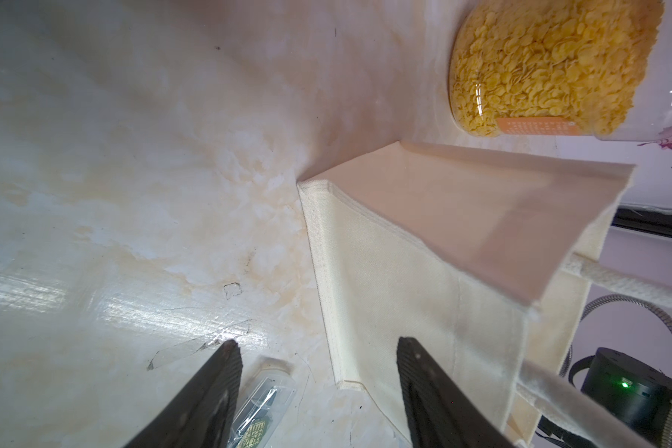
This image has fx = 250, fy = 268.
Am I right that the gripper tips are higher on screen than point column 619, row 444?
Yes
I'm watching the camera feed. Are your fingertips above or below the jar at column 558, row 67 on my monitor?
Below
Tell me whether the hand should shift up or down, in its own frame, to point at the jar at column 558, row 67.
Up
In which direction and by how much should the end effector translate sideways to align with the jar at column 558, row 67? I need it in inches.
Right by 7.8in
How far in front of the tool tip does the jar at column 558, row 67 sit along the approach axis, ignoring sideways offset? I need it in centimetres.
16.9cm
